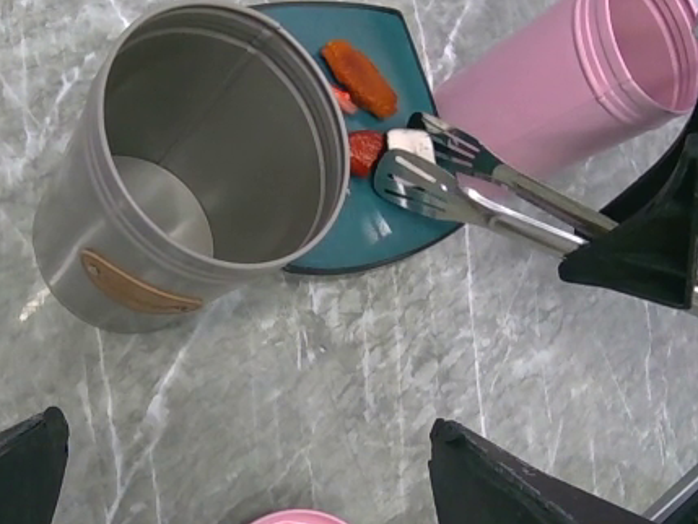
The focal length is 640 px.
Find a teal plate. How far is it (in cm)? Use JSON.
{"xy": [376, 233], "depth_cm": 44.0}
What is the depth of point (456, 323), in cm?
48.8
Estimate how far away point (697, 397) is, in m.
0.626
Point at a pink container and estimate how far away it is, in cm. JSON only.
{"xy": [610, 62], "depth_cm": 38.8}
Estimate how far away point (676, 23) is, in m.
0.440
